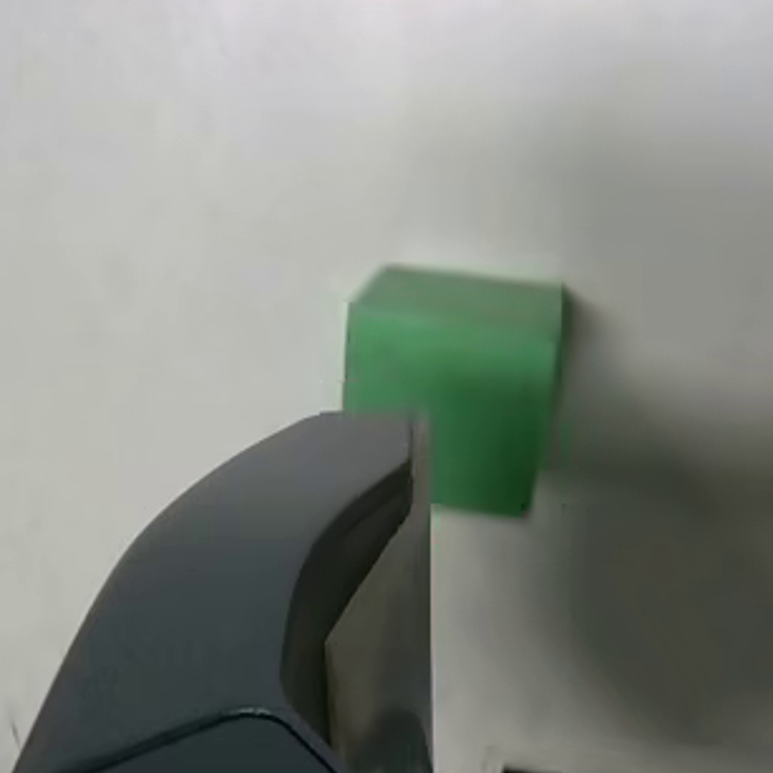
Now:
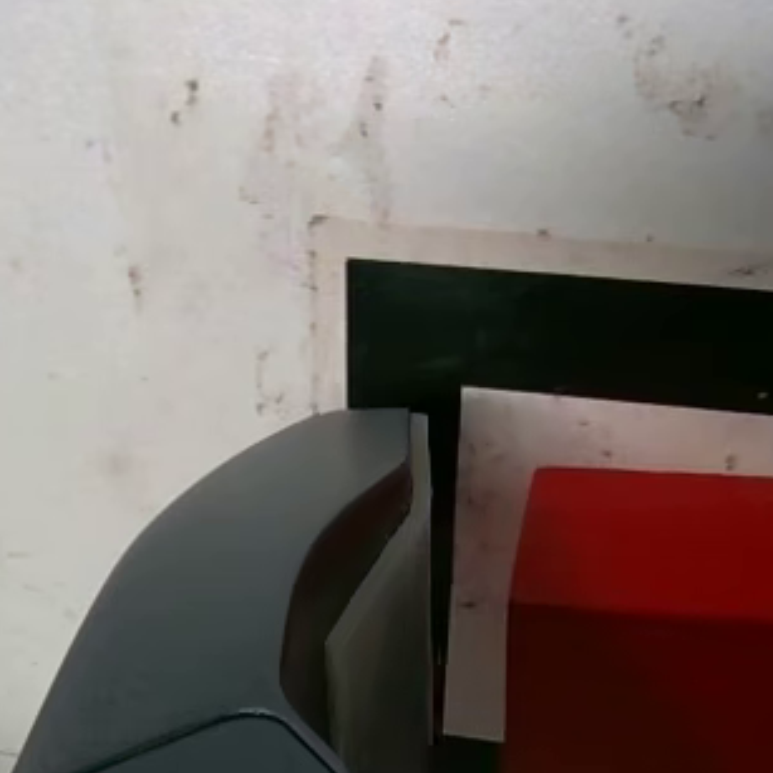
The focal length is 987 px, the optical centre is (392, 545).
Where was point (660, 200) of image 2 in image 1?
out of view
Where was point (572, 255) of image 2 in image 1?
out of view
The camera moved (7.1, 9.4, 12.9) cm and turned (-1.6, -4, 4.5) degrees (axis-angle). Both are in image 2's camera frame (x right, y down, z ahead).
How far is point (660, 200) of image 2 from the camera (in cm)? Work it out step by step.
In image 1: out of view, so can't triangulate
Estimated depth ~ 13.2 cm
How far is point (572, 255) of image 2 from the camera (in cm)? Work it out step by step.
In image 1: out of view, so can't triangulate
Estimated depth ~ 13.8 cm
